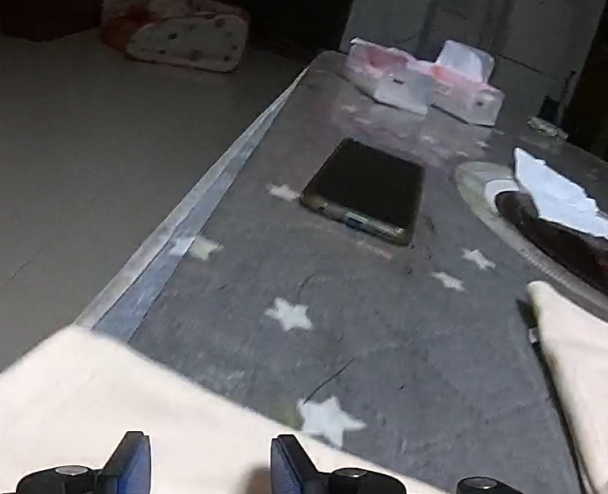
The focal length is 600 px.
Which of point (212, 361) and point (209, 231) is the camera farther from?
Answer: Point (209, 231).
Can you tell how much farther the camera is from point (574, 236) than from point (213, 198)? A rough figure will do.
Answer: 192 mm.
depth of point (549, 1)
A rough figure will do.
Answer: 4003 mm.
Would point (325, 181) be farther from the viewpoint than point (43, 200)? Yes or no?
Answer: No.
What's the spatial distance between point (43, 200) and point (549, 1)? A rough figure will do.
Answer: 3978 mm.
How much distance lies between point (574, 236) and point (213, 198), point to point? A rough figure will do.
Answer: 380 mm.
